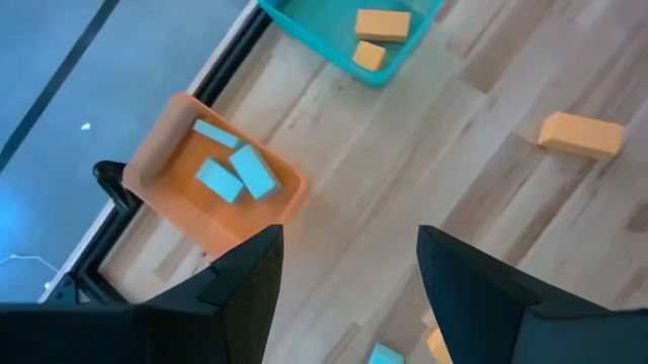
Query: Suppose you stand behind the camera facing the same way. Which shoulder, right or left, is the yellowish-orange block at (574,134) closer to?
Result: right
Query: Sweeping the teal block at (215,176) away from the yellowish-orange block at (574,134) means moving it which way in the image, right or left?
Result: left
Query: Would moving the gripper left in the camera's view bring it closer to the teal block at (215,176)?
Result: yes
